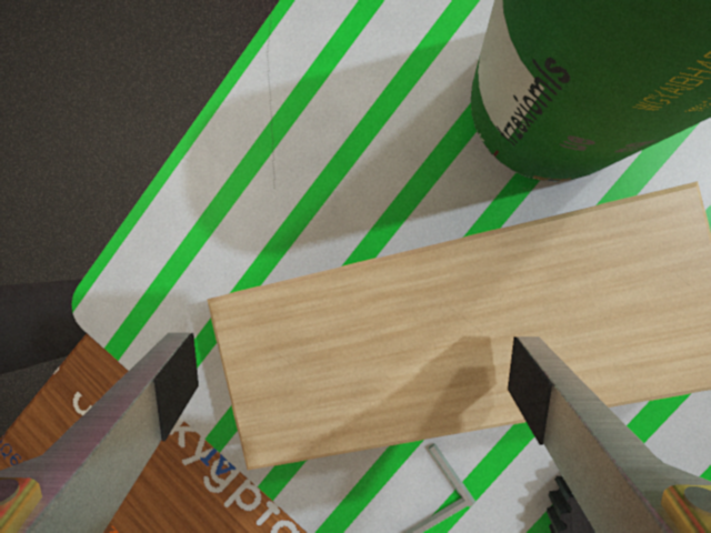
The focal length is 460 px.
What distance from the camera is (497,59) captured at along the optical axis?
97mm

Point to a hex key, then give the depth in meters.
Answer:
[453, 506], 0.152 meters

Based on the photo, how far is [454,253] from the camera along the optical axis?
0.12 m

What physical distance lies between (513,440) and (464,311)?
2.25 inches

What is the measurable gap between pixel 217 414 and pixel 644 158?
16.7 cm

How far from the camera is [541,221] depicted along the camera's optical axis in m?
0.12

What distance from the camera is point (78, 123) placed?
1.10 metres

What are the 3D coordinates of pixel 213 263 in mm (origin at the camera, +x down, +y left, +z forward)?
(-1, 51, 165)

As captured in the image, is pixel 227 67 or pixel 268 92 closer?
pixel 268 92

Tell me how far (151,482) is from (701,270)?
191mm

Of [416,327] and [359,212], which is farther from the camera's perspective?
[359,212]

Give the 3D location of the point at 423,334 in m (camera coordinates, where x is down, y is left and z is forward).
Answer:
(0.019, -0.019, 0.125)

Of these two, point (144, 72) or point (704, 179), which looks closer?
point (704, 179)

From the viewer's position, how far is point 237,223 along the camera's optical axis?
0.536 ft

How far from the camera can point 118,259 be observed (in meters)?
0.17

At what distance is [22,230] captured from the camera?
1137 millimetres

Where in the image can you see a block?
(460, 323)

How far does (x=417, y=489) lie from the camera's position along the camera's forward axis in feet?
0.51
